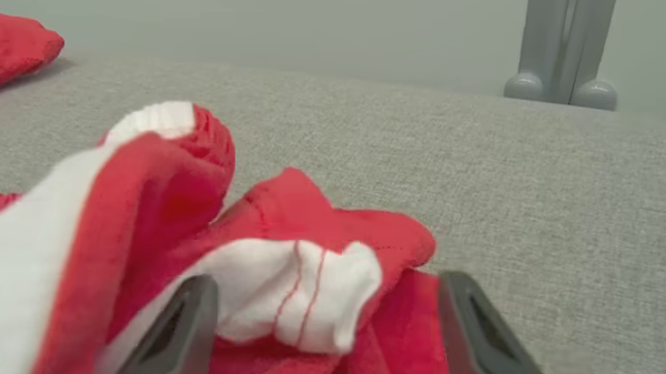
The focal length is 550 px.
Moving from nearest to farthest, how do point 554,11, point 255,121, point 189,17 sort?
point 255,121, point 554,11, point 189,17

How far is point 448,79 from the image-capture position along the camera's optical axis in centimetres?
62.4

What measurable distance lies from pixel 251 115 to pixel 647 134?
198 mm

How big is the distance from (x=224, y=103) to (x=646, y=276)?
225 millimetres

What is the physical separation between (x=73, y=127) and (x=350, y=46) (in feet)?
1.33

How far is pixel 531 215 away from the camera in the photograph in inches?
8.48

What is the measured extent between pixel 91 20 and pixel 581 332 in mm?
819

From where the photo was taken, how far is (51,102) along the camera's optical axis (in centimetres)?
33.7

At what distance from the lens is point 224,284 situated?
0.11m

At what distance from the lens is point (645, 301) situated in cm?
17.7

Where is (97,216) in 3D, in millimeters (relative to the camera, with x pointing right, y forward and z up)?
(-40, 91, -5)

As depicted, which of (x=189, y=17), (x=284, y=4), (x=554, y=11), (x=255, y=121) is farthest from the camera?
(x=189, y=17)

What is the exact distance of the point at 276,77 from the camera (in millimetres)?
348

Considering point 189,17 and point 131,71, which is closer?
point 131,71

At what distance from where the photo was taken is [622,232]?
0.673ft

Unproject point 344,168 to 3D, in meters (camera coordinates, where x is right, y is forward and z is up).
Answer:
(0.005, 0.250, 0.008)

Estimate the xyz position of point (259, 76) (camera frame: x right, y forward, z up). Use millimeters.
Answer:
(-46, 349, 69)

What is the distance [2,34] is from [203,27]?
383mm

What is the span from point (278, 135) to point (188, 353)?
20.1 centimetres

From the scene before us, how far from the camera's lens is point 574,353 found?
163mm

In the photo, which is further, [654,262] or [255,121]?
[255,121]

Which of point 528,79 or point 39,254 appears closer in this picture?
point 39,254

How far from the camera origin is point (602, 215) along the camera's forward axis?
0.21m
